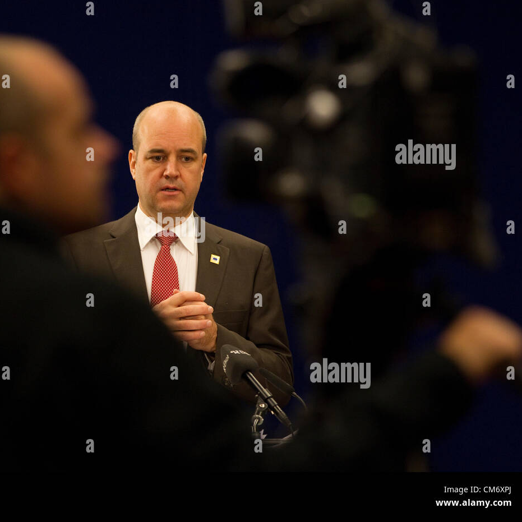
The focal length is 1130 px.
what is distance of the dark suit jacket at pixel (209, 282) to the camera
231 cm.
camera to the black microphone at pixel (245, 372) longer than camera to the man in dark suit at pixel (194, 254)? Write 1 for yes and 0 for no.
0
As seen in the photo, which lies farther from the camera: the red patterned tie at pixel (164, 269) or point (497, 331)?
The red patterned tie at pixel (164, 269) lies farther out.
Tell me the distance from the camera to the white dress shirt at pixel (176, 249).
That's 233 cm.
